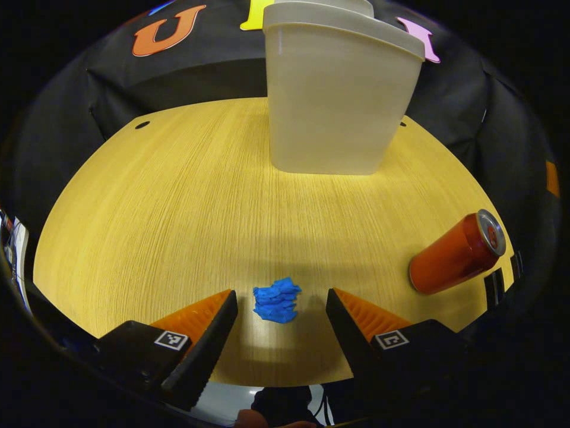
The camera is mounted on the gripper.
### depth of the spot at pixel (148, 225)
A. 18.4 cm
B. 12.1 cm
A

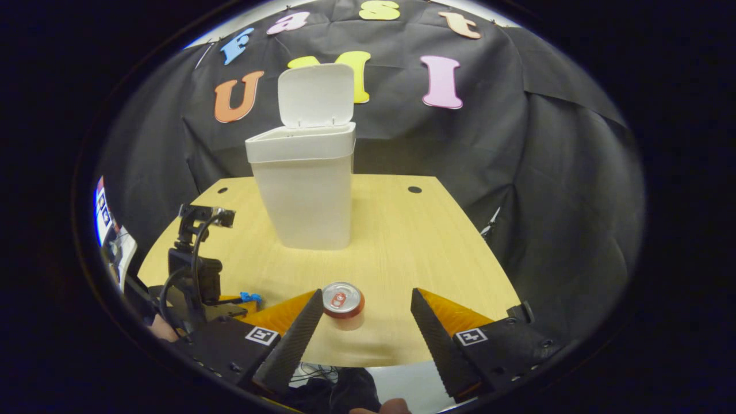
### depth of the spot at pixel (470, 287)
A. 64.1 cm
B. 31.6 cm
B

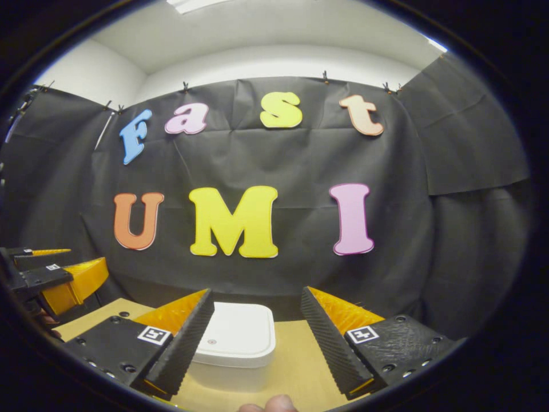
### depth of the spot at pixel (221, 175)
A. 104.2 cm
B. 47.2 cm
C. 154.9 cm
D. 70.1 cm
D

